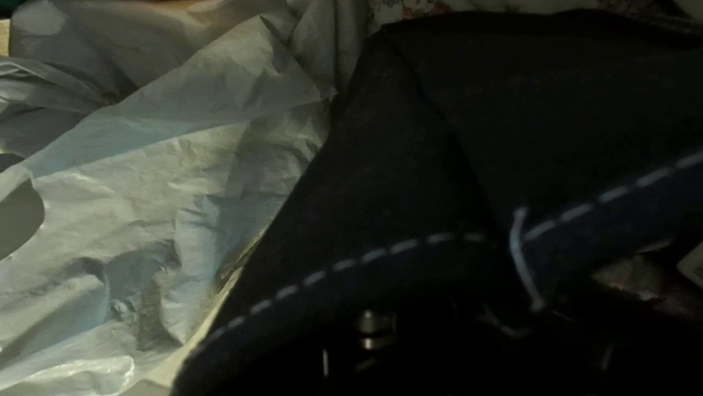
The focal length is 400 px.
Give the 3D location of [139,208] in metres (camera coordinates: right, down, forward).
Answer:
(-0.121, 0.005, 0.227)

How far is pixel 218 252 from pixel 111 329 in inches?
2.67

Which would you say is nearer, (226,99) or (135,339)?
(135,339)

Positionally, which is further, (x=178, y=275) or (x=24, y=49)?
(x=24, y=49)

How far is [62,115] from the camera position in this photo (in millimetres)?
291

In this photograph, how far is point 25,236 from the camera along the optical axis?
8.56 inches

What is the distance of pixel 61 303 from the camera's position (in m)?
0.202

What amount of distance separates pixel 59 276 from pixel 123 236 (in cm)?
3.4

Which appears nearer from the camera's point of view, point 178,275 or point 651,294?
point 178,275

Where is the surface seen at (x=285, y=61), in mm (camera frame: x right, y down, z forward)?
(-50, -102, 296)

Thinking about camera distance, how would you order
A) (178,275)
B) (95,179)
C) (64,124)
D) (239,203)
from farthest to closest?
(64,124) > (239,203) > (178,275) > (95,179)

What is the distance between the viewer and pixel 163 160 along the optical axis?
22.8cm

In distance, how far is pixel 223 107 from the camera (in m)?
0.269

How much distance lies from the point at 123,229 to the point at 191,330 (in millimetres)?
69

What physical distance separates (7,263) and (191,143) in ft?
0.338

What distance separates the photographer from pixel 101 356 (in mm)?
203

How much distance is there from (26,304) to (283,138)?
167 mm

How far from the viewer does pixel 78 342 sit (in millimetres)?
198

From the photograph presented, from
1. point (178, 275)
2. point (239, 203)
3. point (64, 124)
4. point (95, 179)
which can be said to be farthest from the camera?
point (64, 124)

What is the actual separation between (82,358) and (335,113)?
0.710 feet

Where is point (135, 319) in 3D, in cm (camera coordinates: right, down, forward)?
(-11.6, 6.3, 21.4)

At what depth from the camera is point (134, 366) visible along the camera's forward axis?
21.1 centimetres

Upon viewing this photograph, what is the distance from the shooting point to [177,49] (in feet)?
1.029
